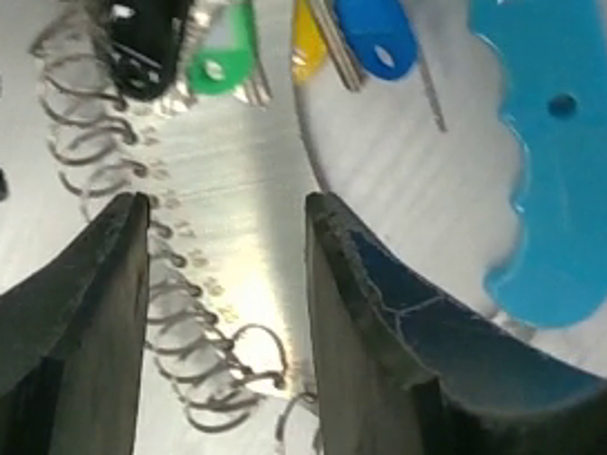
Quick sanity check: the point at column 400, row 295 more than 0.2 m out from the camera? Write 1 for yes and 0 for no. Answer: 0
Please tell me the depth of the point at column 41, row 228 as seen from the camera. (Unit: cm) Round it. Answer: Somewhere near 25 cm.
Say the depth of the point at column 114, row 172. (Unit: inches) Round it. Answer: Close to 9 in.
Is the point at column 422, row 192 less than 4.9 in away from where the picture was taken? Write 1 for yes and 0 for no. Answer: 0
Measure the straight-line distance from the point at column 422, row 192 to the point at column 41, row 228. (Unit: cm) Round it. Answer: About 11 cm.
